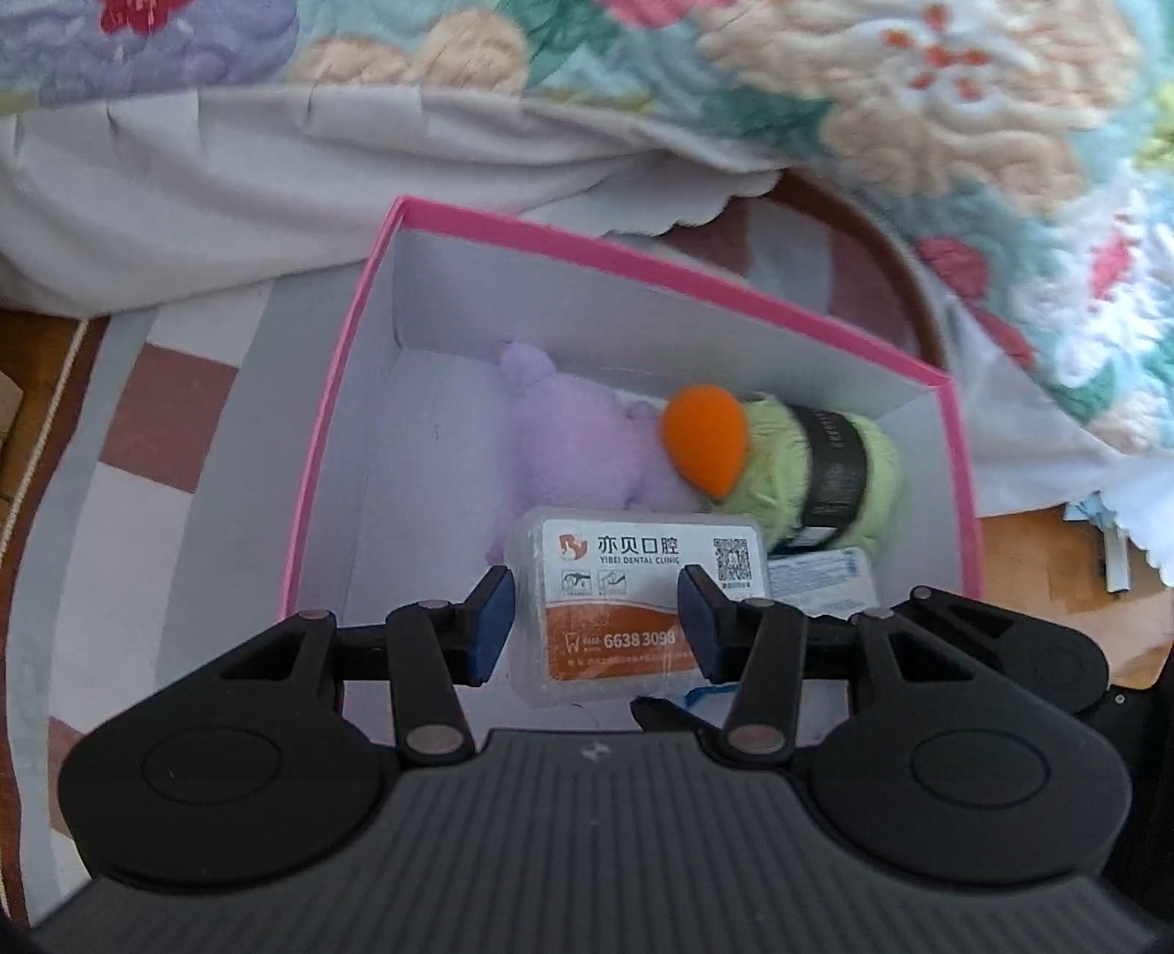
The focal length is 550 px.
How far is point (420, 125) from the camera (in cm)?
20.8
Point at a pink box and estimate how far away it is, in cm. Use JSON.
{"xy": [661, 272], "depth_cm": 20.5}
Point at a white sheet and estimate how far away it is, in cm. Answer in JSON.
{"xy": [221, 184], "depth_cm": 18.3}
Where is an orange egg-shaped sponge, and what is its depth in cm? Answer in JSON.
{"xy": [705, 434], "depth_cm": 23.9}
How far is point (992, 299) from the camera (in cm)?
21.4
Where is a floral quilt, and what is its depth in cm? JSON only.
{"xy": [918, 111], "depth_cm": 14.8}
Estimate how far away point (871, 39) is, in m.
0.131
